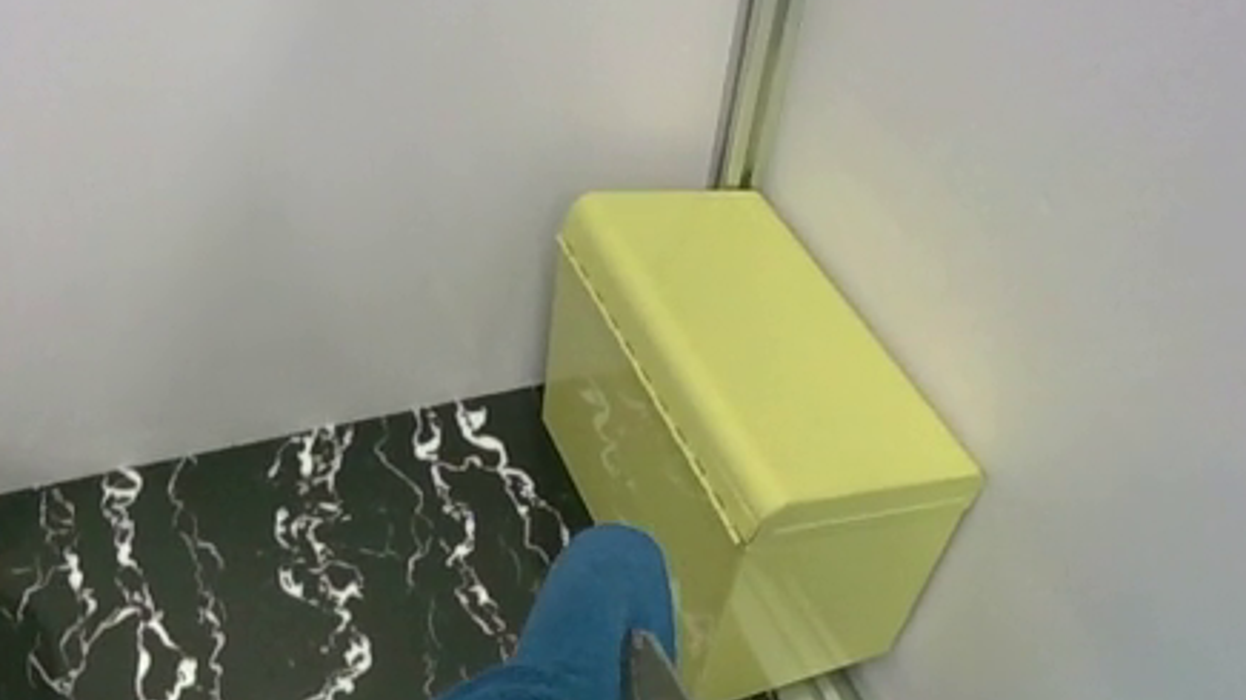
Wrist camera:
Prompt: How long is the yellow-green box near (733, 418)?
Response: 34.3 centimetres

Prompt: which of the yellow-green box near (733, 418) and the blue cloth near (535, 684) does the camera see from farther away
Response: The yellow-green box

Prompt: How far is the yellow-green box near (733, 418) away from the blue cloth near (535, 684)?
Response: 49.2 centimetres

